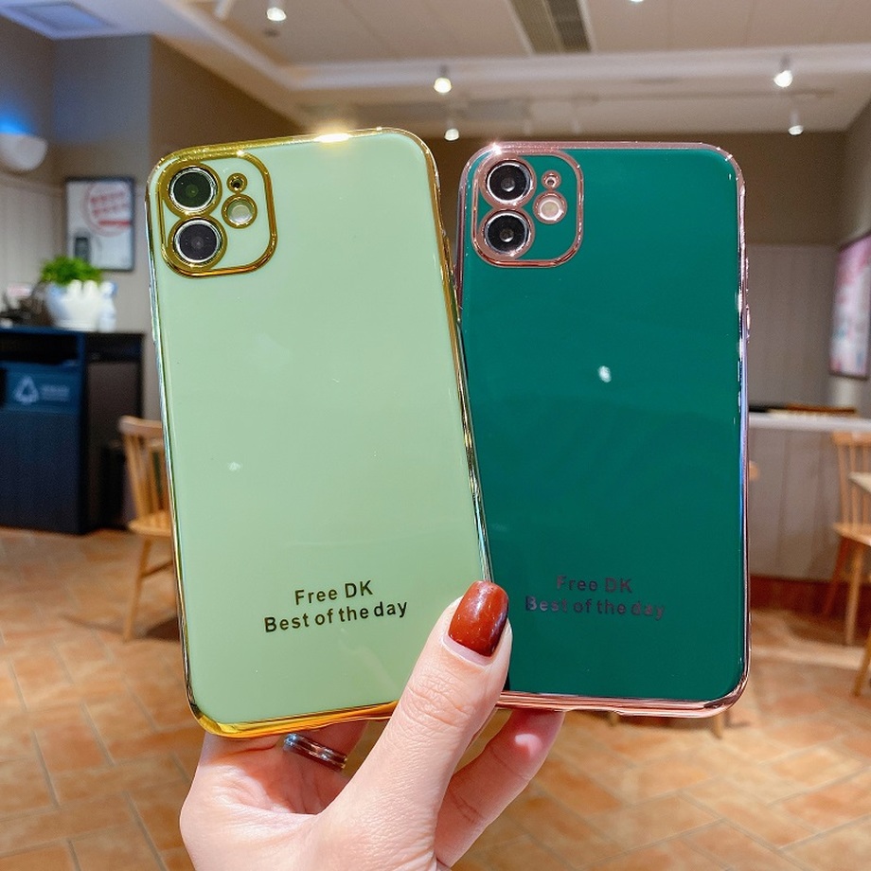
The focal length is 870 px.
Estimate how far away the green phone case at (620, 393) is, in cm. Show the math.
Edges: (598, 142), (606, 708)
Physical size ≈ 15.6 cm
Size in pixels = √((606 − 598)² + (708 − 142)²) = 566 px
Depth = focal length × physical size / size in pixels = 870 × 15.6 / 566 = 24.0 cm
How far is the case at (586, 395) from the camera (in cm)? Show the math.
Edges: (600, 145), (604, 710)
Physical size ≈ 15.6 cm
Size in pixels = √((604 − 600)² + (710 − 145)²) = 565 px
Depth = focal length × physical size / size in pixels = 870 × 15.6 / 565 = 24.0 cm
